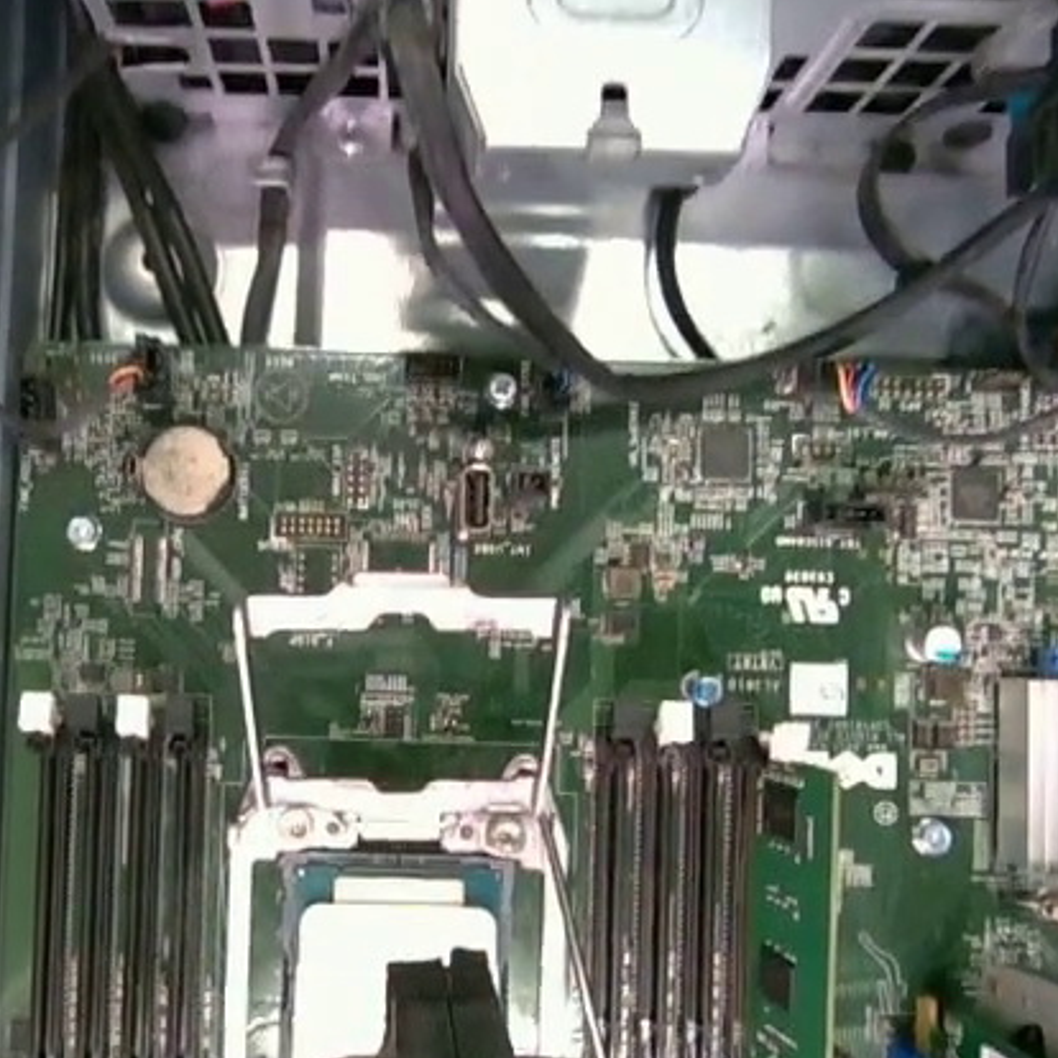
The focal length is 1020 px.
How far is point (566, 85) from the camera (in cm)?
15.2
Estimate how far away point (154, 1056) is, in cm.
22.5
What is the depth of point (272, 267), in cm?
24.8
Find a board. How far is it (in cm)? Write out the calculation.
Pixel: (793, 583)
Edge pixels: (6, 752), (995, 752)
Size in pixels = 995 - 6 = 989 px
Real size ≈ 22.4 cm
Distance from the camera = focal length * real size / size in pixels = 1020 * 22.4 / 989 = 23.1 cm
